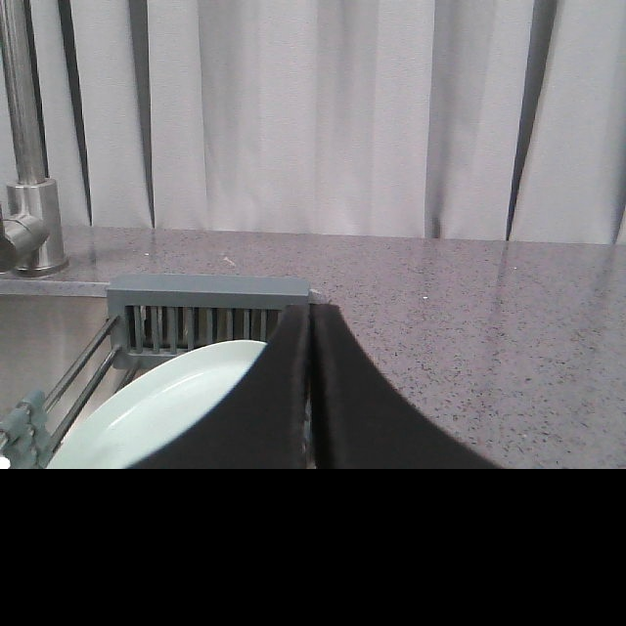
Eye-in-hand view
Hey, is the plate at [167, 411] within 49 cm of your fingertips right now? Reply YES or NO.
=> YES
